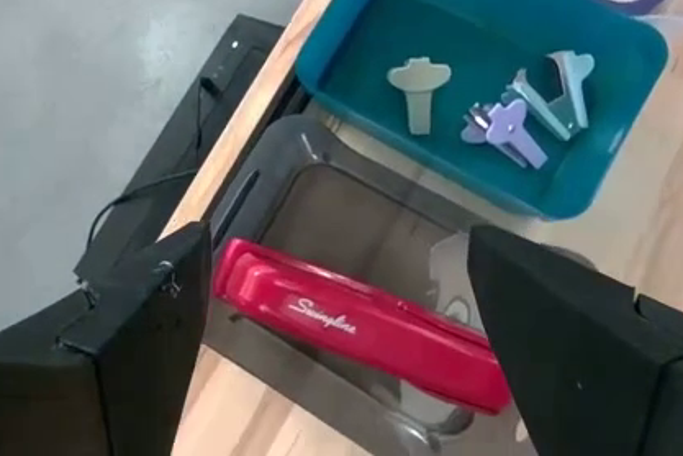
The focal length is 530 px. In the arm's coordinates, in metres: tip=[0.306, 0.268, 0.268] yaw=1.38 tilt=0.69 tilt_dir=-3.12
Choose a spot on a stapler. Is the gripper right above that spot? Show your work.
Stapler: pixel (357, 346)
Where the gripper would land: (375, 307)
Gap right in the image: about -0.010 m
Gap up in the image: about -0.019 m
Image right, in the arm's axes = (cos(yaw), sin(yaw)) = (cos(1.38), sin(1.38)) = (0.190, 0.982)
Image up, in the arm's axes = (-sin(yaw), cos(yaw)) = (-0.982, 0.190)
Move = gap right * image right + gap up * image up = -0.010 * (0.190, 0.982) + (-0.019) * (-0.982, 0.190) = (0.017, -0.013) m
Target = tip + move = (0.306, 0.268) + (0.017, -0.013) = (0.323, 0.255) m
Length of the move = sqrt(0.017^2 + (-0.013)^2) = 0.021 m
Lined up (within 0.02 m)? 0.021 >= 0.02, so no
